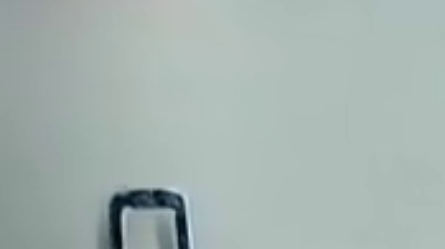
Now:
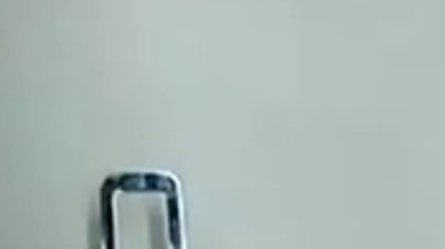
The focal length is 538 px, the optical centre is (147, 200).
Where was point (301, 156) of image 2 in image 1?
[318, 235]
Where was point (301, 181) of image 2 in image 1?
out of view
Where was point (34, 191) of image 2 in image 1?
out of view
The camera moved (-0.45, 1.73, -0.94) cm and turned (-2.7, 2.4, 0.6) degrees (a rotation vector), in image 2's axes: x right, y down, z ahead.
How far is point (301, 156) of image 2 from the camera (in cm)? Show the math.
In image 1: (318, 235)
Lens distortion: too large to triangulate
Estimated depth ≈ 16.9 cm
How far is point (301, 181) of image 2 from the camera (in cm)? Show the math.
In image 1: out of view, so can't triangulate
Estimated depth ≈ 16.5 cm
